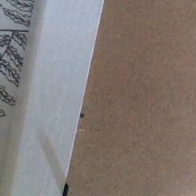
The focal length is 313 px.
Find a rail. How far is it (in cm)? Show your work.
Position in the image: (50, 130)
Edges: (19, 115), (77, 127)
Span in the image = sqrt((77 - 19)^2 + (127 - 115)^2) = 59 px
Real span ≈ 1.9 cm
Distance from the camera = focal length * real span / span in the image = 313 * 1.9 / 59 = 10.1 cm
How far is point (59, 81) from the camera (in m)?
0.095
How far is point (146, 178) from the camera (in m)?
0.112
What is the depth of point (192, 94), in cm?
11.1
